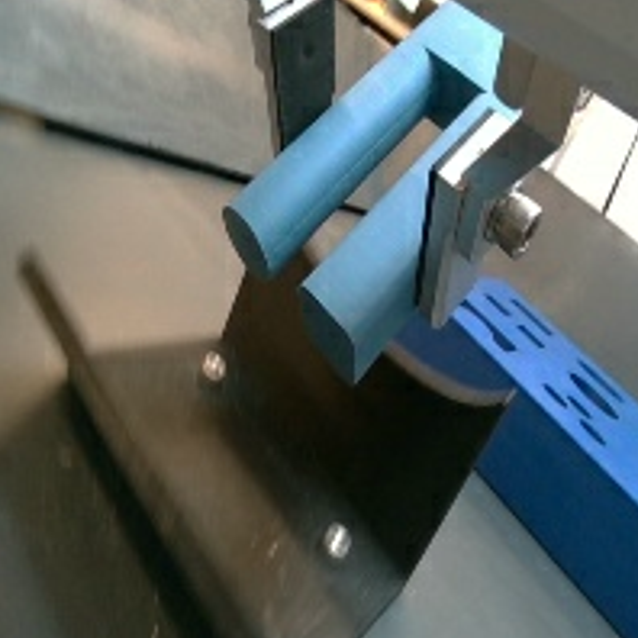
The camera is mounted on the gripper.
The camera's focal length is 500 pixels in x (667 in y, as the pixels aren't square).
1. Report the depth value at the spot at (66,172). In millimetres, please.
Roughly 294 millimeters.
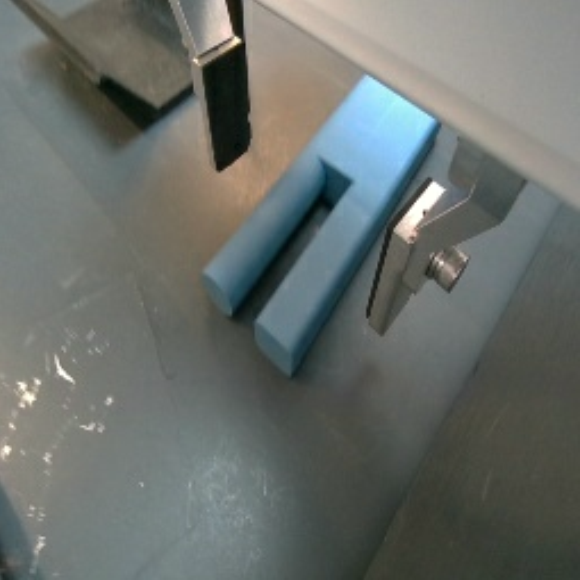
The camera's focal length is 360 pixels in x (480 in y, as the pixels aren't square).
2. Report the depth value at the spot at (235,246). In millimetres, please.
Roughly 159 millimeters.
